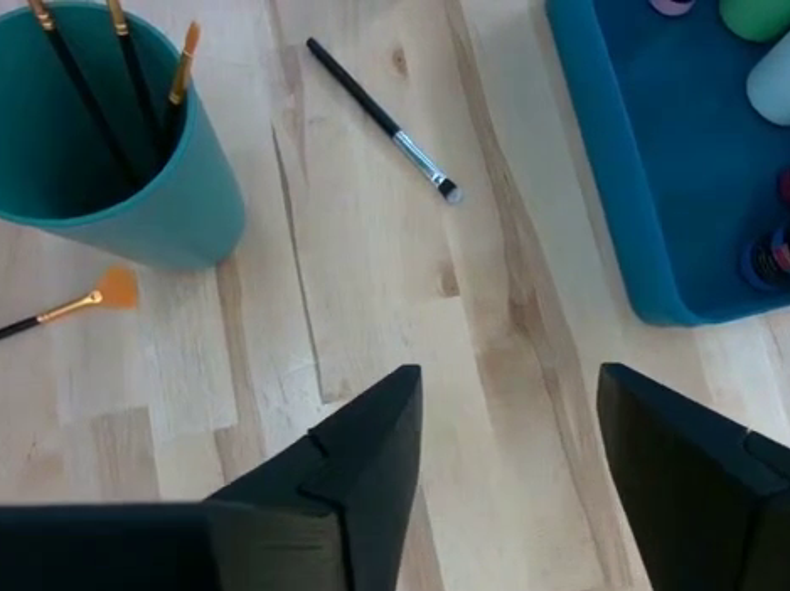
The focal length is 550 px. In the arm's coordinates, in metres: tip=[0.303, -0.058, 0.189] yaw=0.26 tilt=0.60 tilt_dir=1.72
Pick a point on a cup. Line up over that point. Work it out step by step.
Cup: pixel (78, 143)
Going straight down, the gripper lands at: (464, 419)
Error right in the image ≈ -0.182 m
Error up in the image ≈ 0.121 m
Image right, in the arm's axes = (cos(yaw), sin(yaw)) = (cos(0.26), sin(0.26)) = (0.966, 0.257)
Image up, in the arm's axes = (-sin(yaw), cos(yaw)) = (-0.257, 0.966)
Move = error right × image right + error up × image up = -0.182 × (0.966, 0.257) + 0.121 × (-0.257, 0.966) = (-0.207, 0.070) m
Goal = tip + move = (0.303, -0.058) + (-0.207, 0.070) = (0.096, 0.012) m
Distance to move = √((-0.207)² + 0.070²) = 0.219 m
Lined up before moving (within 0.02 m)? 0.219 ≥ 0.02, so no
